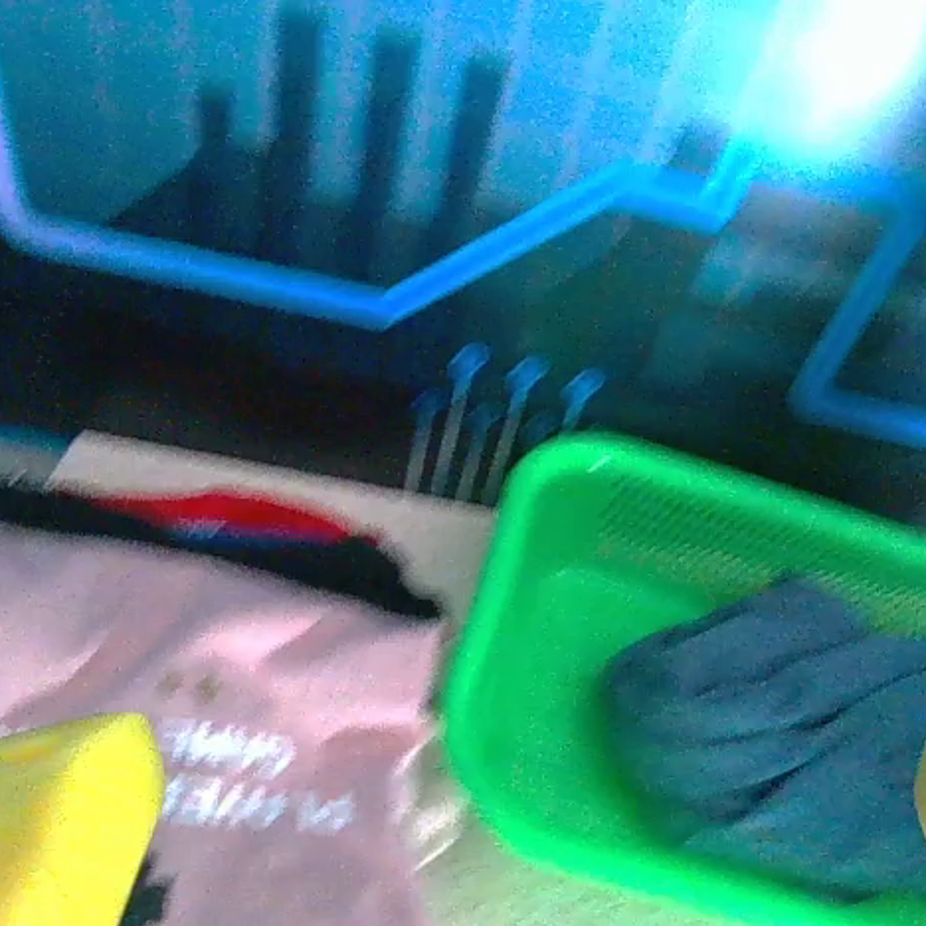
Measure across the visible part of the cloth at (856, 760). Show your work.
Real span ≈ 15.0 cm
Opposite edges: (839, 894), (873, 635)
Span in the image = √((873 - 839)² + (894 - 635)²) = 261 px
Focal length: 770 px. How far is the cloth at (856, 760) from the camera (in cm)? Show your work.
Depth = focal length × real span / span in the image = 770 × 15.0 / 261 = 44.3 cm
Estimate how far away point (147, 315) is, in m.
0.454
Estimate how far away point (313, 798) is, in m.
0.307
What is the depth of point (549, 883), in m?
0.389
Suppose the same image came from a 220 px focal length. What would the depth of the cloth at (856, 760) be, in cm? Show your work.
Depth = focal length × real span / span in the image = 220 × 15.0 / 261 = 12.6 cm
